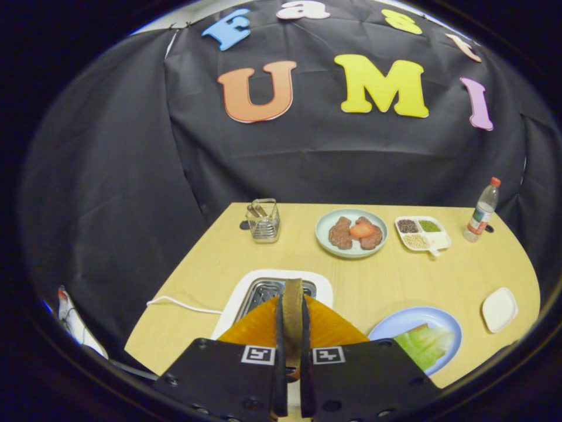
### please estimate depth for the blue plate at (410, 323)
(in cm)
22.3

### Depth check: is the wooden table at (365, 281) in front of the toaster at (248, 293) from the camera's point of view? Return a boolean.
False

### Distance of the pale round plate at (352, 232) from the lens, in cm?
49.5

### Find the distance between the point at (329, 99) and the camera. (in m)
0.573

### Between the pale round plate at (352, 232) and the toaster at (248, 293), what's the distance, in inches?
14.7

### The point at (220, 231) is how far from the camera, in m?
0.629

